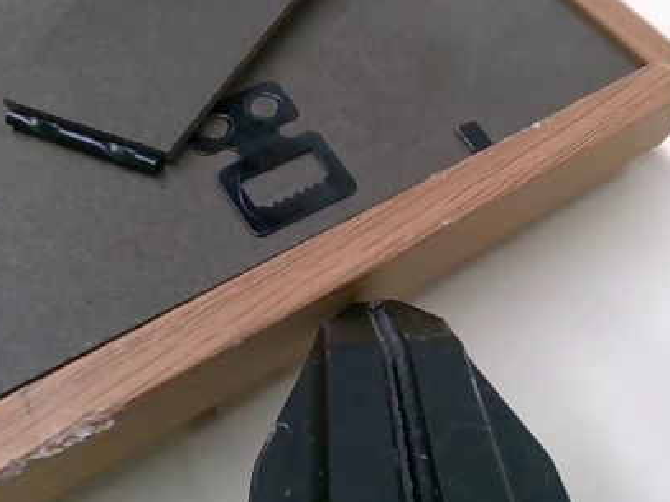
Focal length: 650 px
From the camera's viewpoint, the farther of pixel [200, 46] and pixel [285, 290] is pixel [200, 46].
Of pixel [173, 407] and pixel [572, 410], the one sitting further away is pixel [572, 410].
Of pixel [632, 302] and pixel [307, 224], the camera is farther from pixel [632, 302].
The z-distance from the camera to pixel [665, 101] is 0.121m.
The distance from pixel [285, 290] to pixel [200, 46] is 0.054m.
